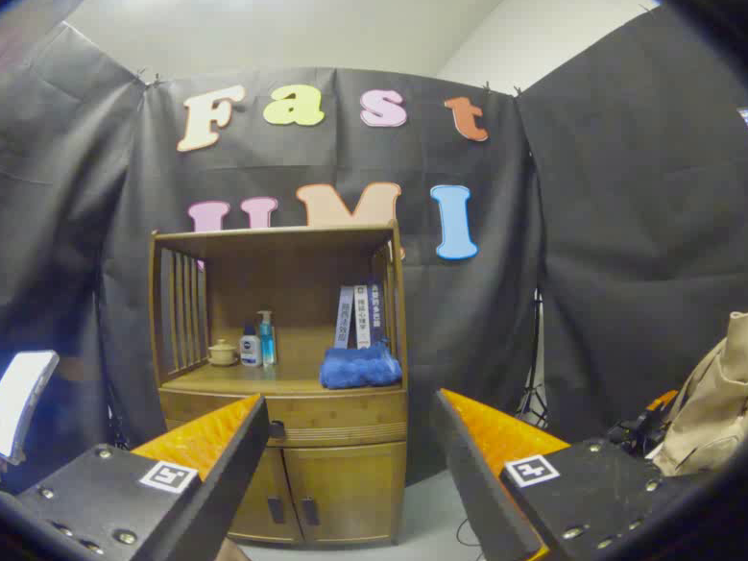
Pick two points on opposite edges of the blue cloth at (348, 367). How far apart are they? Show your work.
Actual size ≈ 17.2 cm
Edge pixels: (320, 372), (398, 361)
Size in pixels = √((398 − 320)² + (372 − 361)²) = 79 px
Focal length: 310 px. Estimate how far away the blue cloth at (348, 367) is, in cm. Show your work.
Distance = focal length × actual size ÷ size in pixels = 310 × 17.2 ÷ 79 = 67.5 cm
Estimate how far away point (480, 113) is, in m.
1.23
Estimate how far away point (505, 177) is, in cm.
118.7
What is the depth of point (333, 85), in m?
1.13
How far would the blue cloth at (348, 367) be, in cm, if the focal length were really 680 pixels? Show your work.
Distance = focal length × actual size ÷ size in pixels = 680 × 17.2 ÷ 79 = 148.1 cm
